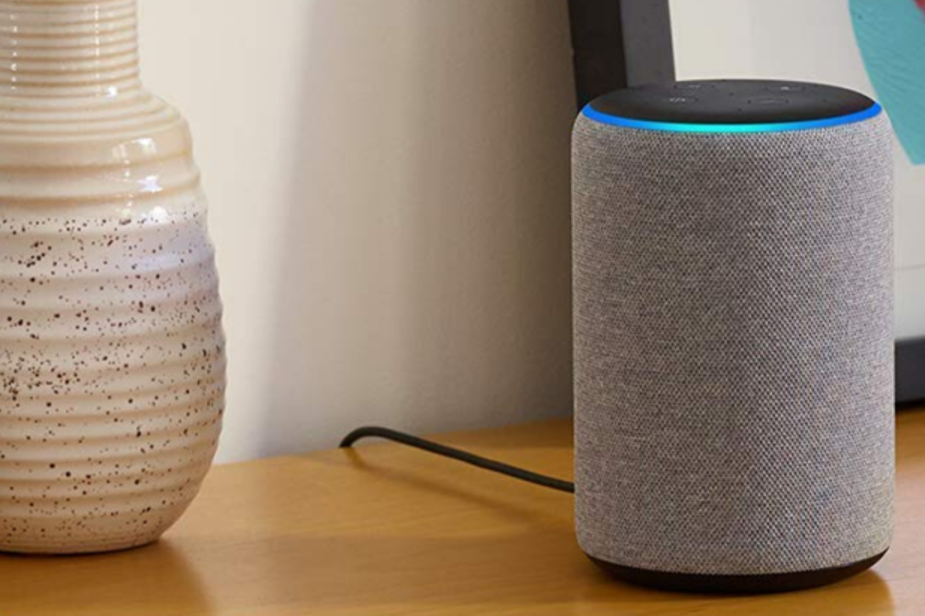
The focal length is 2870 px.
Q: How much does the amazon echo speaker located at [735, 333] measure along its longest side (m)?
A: 0.155
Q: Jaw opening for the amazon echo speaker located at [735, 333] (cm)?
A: 9.6
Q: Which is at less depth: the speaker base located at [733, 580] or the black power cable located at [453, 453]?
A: speaker base
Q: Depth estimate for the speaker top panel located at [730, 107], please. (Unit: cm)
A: 88.2
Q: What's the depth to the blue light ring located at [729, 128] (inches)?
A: 33.9
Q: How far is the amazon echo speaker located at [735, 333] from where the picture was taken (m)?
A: 0.864
